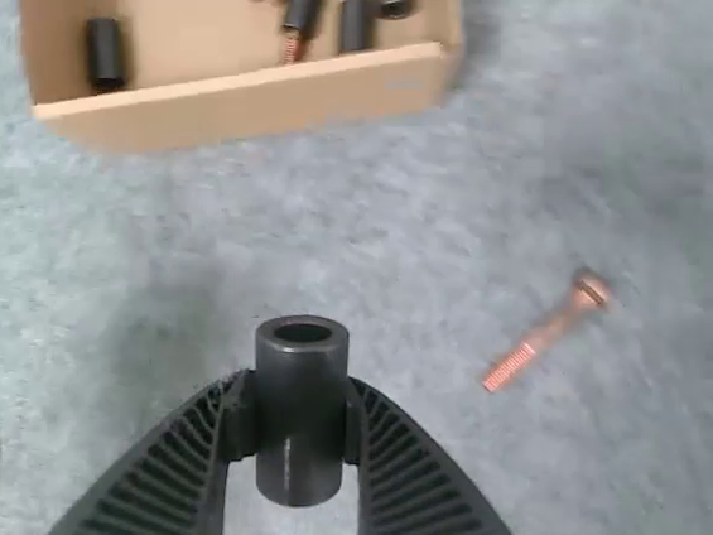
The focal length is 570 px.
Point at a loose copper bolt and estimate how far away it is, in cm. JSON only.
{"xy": [544, 336], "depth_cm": 27.6}
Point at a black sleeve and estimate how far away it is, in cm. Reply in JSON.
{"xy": [300, 360], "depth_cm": 11.4}
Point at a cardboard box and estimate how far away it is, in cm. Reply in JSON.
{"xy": [230, 95], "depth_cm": 25.0}
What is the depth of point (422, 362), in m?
0.29
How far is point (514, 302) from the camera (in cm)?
28.7
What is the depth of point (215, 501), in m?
0.10
